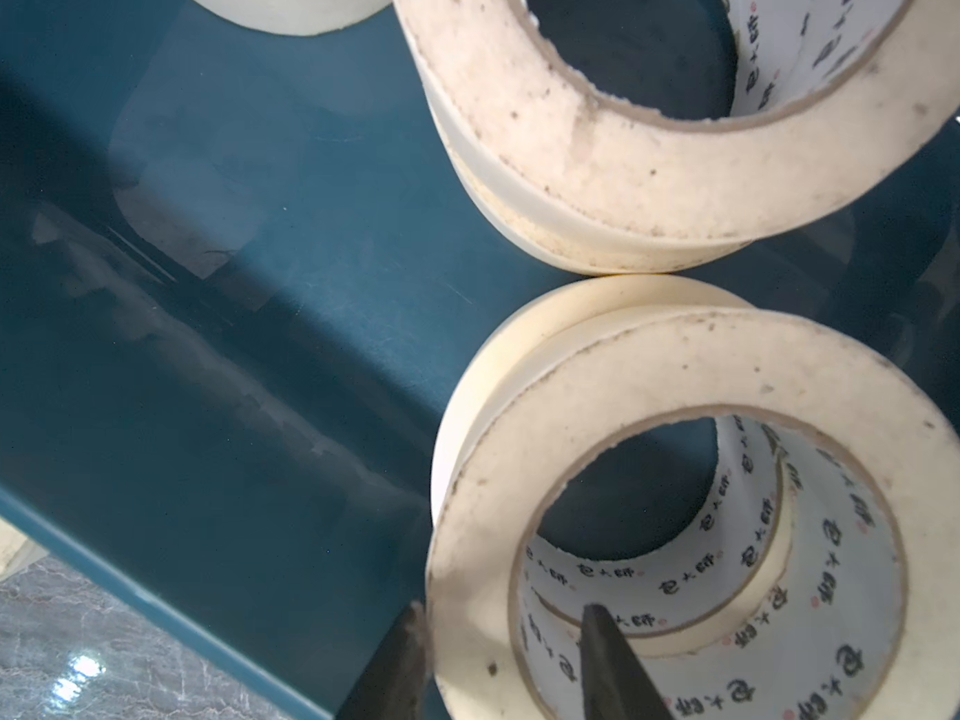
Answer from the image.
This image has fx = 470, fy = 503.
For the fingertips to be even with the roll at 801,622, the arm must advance 1.6 cm.
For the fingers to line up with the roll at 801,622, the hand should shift 7.6 cm right.
